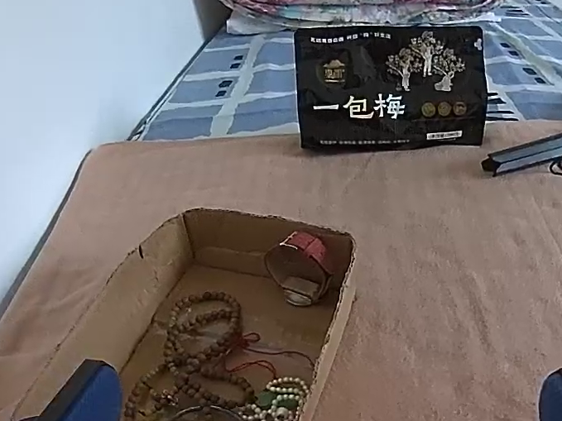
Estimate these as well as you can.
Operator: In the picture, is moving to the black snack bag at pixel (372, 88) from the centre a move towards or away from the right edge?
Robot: Towards.
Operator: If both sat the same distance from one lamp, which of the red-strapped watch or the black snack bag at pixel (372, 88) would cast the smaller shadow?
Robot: The red-strapped watch.
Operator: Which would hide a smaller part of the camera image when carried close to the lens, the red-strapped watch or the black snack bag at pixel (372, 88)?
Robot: The red-strapped watch.
